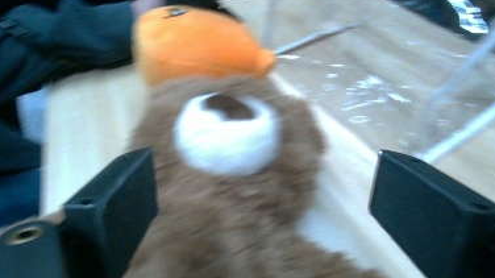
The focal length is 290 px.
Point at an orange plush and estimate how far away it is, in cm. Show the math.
Position in the image: (196, 40)
Opposite edges: (134, 47), (255, 37)
Size in pixels = √((255 − 134)² + (47 − 37)²) = 121 px
Actual size ≈ 12.2 cm
Depth = focal length × actual size / size in pixels = 290 × 12.2 / 121 = 29.2 cm
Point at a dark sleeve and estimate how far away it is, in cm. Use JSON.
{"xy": [16, 74], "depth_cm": 34.5}
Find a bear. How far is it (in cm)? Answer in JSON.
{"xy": [220, 257], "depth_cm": 13.6}
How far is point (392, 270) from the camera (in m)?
0.215
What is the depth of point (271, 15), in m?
0.509
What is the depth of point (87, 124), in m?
0.335
